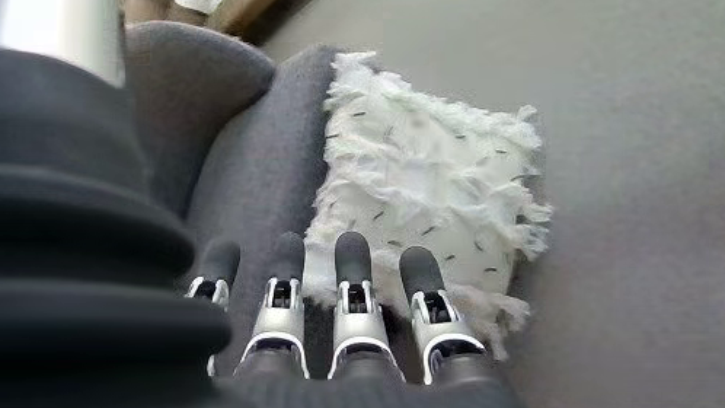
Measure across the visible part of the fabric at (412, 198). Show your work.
Real size ~ 37.7 cm
Edges: (329, 173), (543, 238)
Size in the image = sqrt((543 - 329)**2 + (238 - 173)**2) = 224 px
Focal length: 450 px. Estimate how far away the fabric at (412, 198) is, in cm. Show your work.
Distance from the camera = focal length * real size / size in the image = 450 * 37.7 / 224 = 75.7 cm
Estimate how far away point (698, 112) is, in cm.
65.1
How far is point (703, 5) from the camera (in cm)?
68.6
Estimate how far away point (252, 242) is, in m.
0.799
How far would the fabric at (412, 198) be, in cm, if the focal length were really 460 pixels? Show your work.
Distance from the camera = focal length * real size / size in the image = 460 * 37.7 / 224 = 77.4 cm
